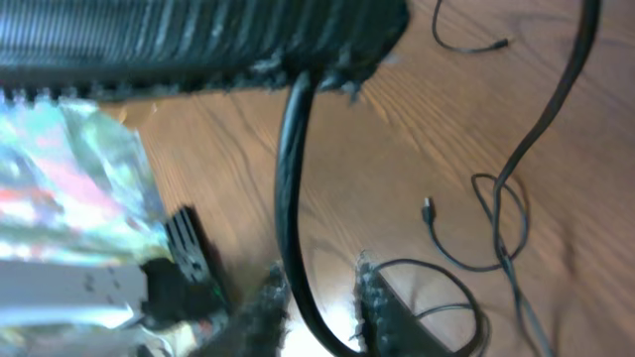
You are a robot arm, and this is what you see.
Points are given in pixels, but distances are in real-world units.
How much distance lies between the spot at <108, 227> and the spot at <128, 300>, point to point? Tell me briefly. That's roughly 804 mm.
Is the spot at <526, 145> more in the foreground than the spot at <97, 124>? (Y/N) Y.
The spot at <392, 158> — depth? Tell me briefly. It's 500 mm away.
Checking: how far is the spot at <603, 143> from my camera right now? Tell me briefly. Maybe 385 mm.
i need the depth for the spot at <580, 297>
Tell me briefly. Roughly 343 mm from the viewpoint.
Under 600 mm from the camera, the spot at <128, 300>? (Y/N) Y.
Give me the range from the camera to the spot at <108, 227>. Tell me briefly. 1045 mm, roughly.
